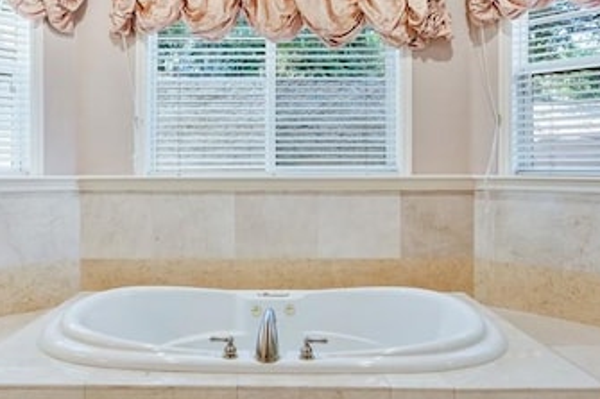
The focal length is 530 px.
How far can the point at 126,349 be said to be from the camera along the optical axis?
175cm

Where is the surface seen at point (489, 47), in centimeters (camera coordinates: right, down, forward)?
(97, -79, 276)

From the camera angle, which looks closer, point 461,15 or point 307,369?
point 307,369

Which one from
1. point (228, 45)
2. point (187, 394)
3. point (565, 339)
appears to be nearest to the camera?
point (187, 394)

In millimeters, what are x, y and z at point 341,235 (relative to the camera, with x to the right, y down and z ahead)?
(202, 175, 2736)

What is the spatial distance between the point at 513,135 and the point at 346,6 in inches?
41.9

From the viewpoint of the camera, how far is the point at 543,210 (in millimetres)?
2600

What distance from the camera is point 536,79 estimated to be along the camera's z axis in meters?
2.67

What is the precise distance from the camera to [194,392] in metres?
1.60

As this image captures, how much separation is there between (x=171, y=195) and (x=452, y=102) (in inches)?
60.6

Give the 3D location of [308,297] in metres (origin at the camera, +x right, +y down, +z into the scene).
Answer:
(0.03, 0.46, 2.53)

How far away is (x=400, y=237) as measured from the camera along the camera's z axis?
2.76m

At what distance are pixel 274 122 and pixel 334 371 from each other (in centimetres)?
146

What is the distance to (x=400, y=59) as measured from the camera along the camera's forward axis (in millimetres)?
2787

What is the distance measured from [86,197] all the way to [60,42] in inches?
32.3

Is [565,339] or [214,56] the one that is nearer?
[565,339]

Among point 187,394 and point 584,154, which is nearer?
point 187,394

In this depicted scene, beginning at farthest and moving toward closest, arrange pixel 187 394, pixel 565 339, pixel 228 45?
pixel 228 45
pixel 565 339
pixel 187 394

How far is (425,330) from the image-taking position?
241cm

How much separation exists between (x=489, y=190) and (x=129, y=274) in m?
1.88

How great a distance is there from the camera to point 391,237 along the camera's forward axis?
275 cm

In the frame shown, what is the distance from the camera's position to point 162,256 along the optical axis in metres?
2.69

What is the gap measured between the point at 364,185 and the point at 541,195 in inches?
32.6
